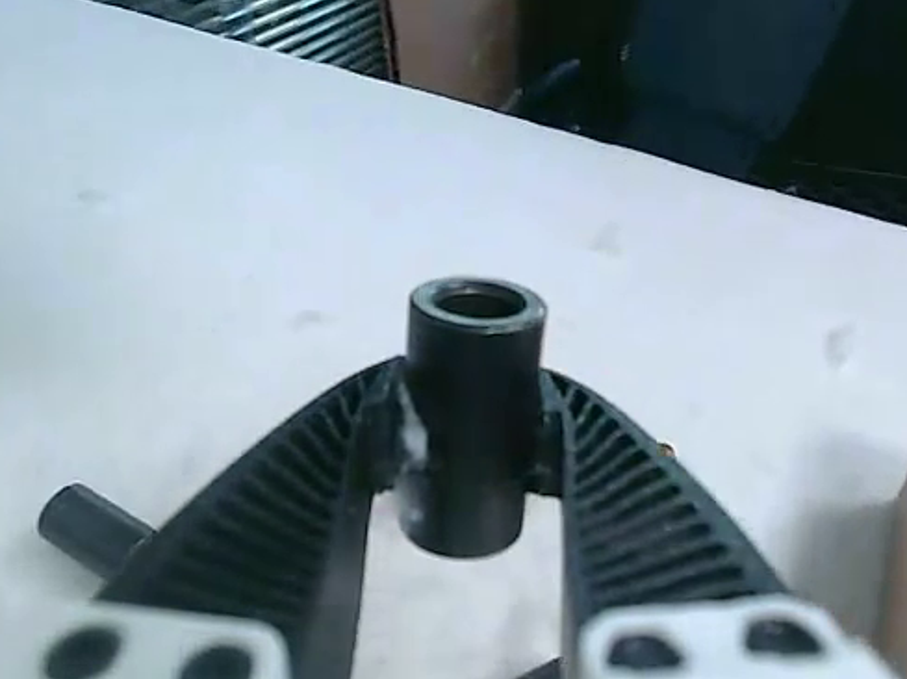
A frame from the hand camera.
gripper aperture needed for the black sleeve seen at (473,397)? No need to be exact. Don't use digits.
twenty millimetres

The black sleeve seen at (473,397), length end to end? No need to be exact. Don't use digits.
forty-one millimetres

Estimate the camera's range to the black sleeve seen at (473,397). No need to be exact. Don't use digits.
one hundred fifteen millimetres

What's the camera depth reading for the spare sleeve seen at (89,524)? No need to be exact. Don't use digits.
two hundred thirty-five millimetres

